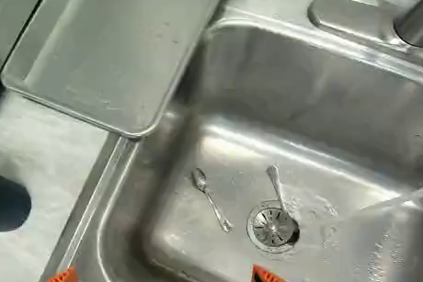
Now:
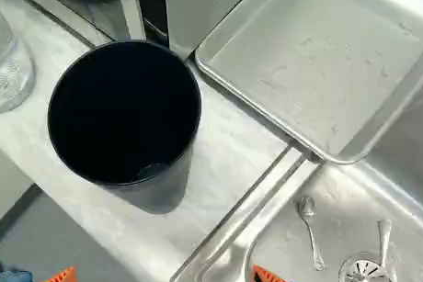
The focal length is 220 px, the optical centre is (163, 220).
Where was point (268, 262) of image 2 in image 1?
[180, 239]
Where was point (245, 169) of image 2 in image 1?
[79, 165]
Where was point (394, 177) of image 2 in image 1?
[264, 126]
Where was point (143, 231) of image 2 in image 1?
[4, 249]
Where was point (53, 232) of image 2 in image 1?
hidden
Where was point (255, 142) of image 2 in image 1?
[81, 139]
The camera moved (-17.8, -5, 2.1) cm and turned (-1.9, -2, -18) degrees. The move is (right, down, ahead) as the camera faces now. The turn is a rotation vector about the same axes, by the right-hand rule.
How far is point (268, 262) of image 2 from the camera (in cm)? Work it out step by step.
Match in image 1: (180, 239)
Lens distortion: small
Without the rotation = (180, 239) rotated by (1.9, 2, 18) degrees = (182, 237)
Parallax in x = 182 - 268 = -86 px
Pixels from centre = 182 - 163 = 19 px
Depth = (focal length × move right - pixels from centre × move ahead) / parallax = (220 × (-17.8) - 19 × 2.1) / (-86) = (-3916 - 39.9) / (-86) = -3955.9 / (-86) = 46.0 cm
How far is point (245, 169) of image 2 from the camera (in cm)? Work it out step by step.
Match in image 1: (79, 165)
Lens distortion: small
Without the rotation = (79, 165) rotated by (1.9, 2, 18) degrees = (109, 136)
Parallax in x = 109 - 245 = -136 px
Pixels from centre = 109 - 163 = -54 px
Depth = (focal length × move right - pixels from centre × move ahead) / parallax = (220 × (-17.8) - (-54) × 2.1) / (-136) = (-3916 - (-113.4)) / (-136) = -3802.6 / (-136) = 28.0 cm
